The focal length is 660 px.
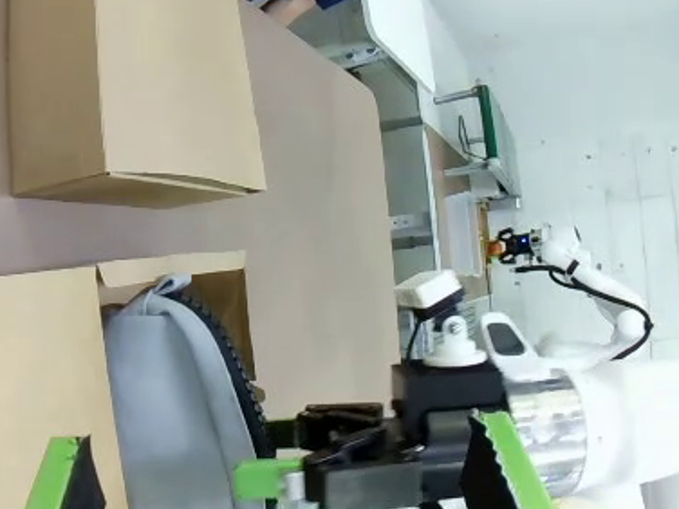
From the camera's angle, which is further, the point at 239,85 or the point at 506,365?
the point at 239,85

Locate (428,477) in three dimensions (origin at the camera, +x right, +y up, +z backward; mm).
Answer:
(56, -133, -378)

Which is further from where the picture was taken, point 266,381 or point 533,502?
point 266,381

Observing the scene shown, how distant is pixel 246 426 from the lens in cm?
41.1

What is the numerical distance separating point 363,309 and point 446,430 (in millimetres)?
643

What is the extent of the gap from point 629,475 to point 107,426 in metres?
0.334

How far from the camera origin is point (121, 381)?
15.12 inches

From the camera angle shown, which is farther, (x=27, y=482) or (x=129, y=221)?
(x=129, y=221)

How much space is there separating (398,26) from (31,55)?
1288mm

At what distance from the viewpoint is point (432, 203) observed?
200.6 cm

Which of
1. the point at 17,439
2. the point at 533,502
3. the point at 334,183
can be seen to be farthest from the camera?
the point at 334,183

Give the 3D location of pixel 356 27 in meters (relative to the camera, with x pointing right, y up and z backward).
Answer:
(0.050, 0.534, -1.489)

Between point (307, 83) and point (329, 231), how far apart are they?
213 millimetres

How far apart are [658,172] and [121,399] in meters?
3.373

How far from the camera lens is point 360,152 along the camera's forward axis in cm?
108.5

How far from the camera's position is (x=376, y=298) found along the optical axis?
42.93 inches

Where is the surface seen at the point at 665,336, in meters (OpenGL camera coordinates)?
(1.714, -0.409, -3.128)

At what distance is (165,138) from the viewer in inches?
16.17

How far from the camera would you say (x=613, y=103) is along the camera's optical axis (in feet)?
10.743

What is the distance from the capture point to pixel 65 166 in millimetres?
375

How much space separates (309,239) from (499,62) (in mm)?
3037

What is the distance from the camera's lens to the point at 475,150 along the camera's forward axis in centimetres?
240.4

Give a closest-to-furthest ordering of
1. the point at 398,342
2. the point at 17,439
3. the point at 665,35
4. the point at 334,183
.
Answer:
the point at 17,439
the point at 334,183
the point at 398,342
the point at 665,35
